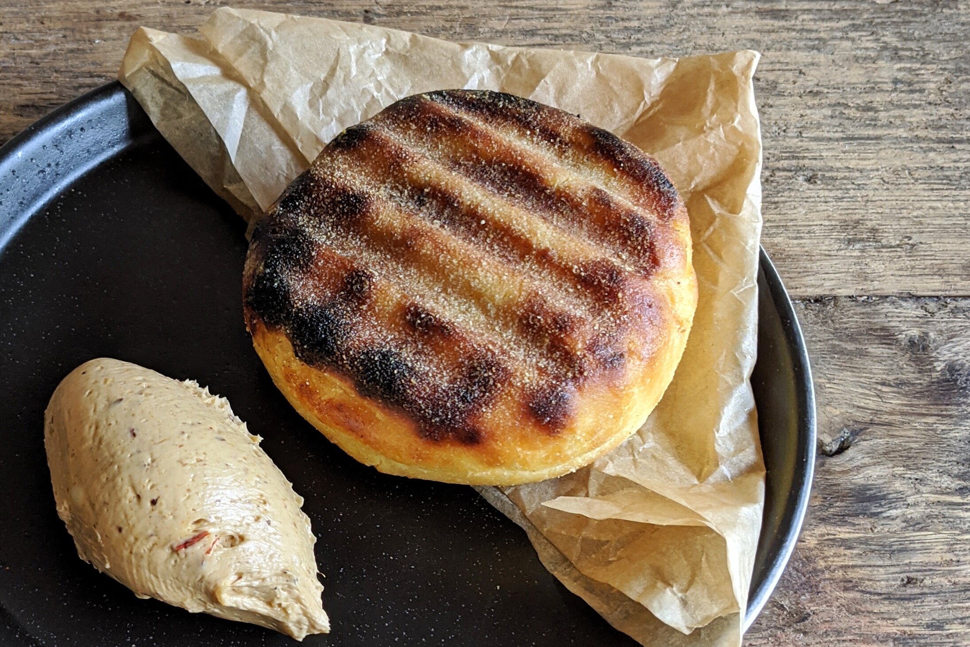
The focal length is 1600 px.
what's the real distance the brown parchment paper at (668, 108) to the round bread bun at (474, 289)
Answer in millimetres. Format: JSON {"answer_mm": 89}
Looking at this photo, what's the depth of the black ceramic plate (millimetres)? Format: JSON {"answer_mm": 360}
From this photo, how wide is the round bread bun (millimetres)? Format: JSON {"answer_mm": 103}
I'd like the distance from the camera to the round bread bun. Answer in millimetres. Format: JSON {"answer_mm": 364}
